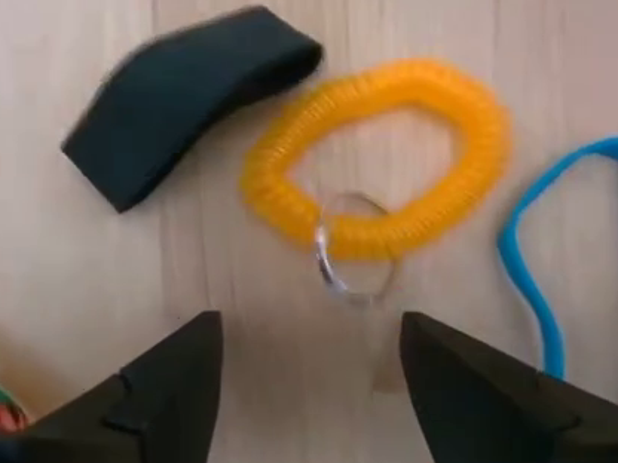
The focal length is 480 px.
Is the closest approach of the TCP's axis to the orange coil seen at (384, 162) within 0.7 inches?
no
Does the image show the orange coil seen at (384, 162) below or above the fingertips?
above
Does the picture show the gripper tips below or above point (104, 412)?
above
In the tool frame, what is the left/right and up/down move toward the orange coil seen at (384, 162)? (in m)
right 0.016, up 0.035
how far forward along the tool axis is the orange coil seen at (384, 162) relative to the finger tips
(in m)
0.019
